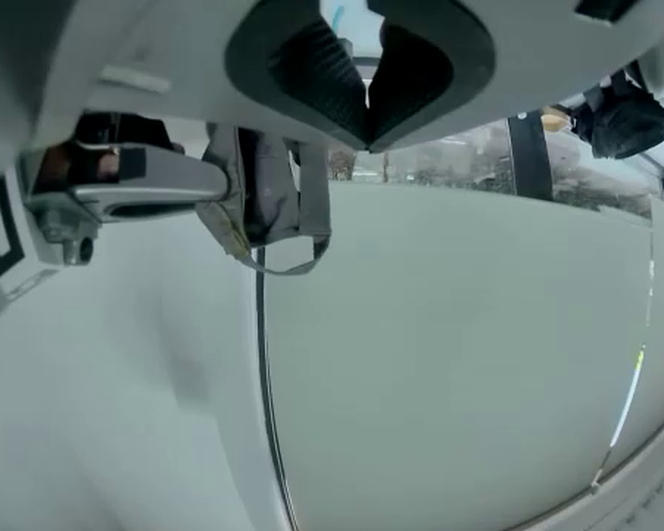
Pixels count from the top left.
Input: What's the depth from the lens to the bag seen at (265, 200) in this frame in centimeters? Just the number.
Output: 18.5
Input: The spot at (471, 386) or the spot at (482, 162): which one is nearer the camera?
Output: spot at (471, 386)
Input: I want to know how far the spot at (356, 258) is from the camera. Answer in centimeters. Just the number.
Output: 56.6
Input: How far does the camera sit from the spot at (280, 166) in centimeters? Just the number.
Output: 18.6
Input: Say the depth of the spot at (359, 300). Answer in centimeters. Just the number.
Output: 56.8
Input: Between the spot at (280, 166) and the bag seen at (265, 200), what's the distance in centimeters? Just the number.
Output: 3.3
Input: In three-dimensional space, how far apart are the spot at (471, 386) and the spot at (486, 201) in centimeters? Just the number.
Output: 55.7
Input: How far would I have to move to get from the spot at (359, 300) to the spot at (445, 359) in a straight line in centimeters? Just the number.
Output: 30.0
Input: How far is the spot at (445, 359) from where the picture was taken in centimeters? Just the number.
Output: 54.5
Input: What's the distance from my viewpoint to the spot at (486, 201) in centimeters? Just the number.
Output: 51.7
